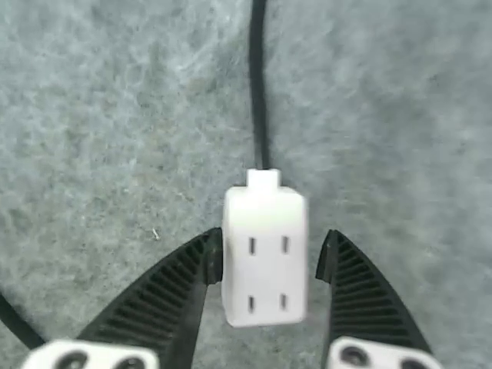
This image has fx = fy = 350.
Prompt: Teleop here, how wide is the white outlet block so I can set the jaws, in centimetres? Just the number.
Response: 3.0

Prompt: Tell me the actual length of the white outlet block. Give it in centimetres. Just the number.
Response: 5.7

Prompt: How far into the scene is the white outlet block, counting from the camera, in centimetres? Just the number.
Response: 12.3

